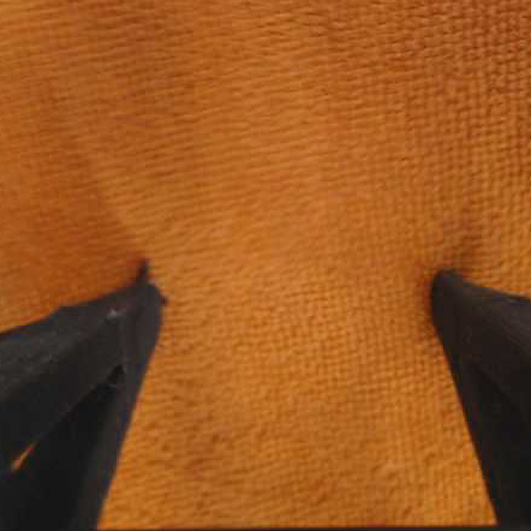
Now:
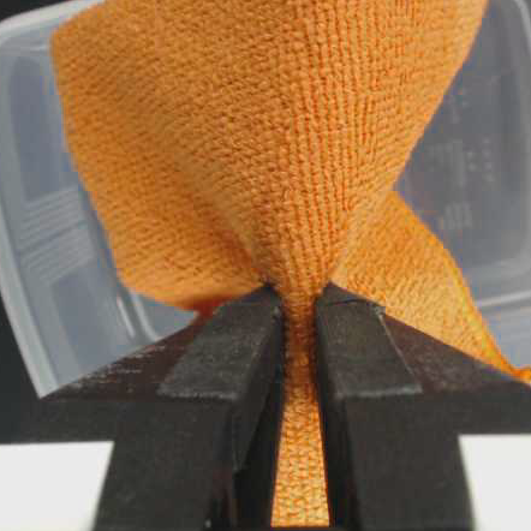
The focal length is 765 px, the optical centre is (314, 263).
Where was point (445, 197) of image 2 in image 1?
out of view
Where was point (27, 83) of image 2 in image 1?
out of view
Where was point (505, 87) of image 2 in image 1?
out of view
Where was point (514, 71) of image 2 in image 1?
out of view
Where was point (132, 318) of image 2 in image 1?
out of view
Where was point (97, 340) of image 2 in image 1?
out of view
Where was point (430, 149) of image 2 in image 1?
out of view
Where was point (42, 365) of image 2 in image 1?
out of view
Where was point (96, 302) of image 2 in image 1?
out of view
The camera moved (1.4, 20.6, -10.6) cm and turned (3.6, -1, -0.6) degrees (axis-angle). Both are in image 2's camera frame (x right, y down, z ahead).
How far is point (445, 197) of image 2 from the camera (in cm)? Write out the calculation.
Match in image 1: out of view, so can't triangulate
Depth by eye ≈ 27.7 cm
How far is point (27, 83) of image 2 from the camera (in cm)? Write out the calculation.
Match in image 1: out of view, so can't triangulate
Depth by eye ≈ 26.1 cm
